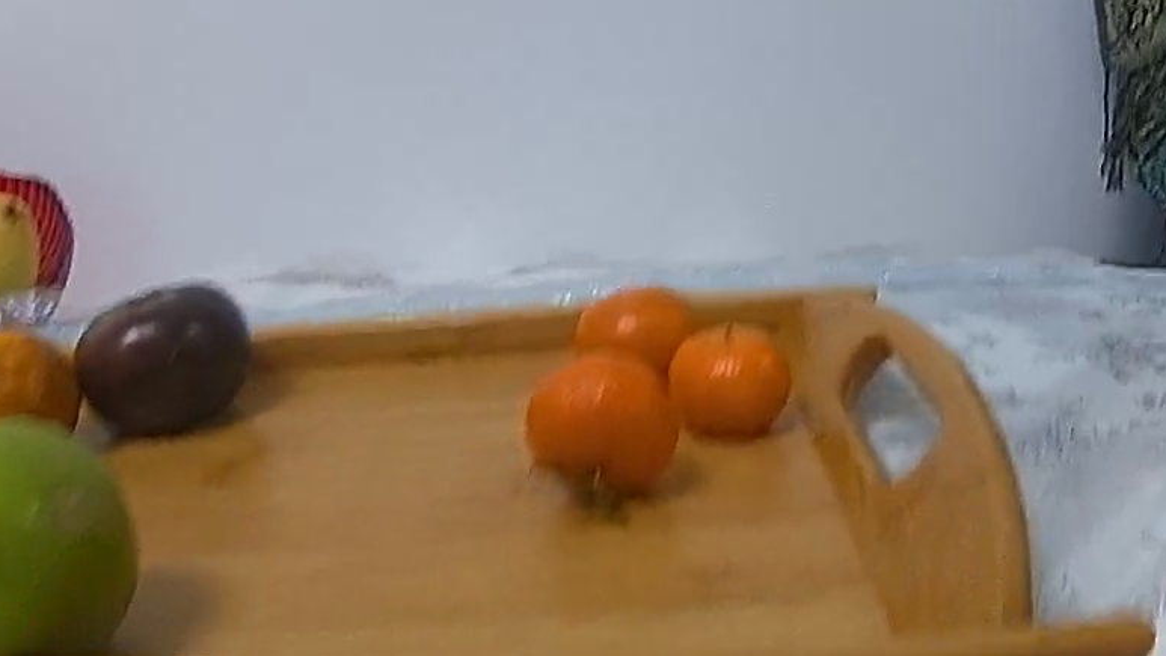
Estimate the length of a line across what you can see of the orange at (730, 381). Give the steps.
Actual size ≈ 3.4 cm
Edges: (730, 326), (730, 438)
Size in the image = 438 − 326 = 112 px
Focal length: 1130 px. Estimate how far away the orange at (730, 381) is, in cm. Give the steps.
Distance from the camera = focal length × actual size / size in the image = 1130 × 3.4 / 112 = 34.3 cm
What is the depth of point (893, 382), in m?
0.357
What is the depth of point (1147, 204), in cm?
78.4
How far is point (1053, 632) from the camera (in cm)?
19.2
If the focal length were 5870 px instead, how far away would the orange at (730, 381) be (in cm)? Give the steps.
Distance from the camera = focal length × actual size / size in the image = 5870 × 3.4 / 112 = 178.2 cm
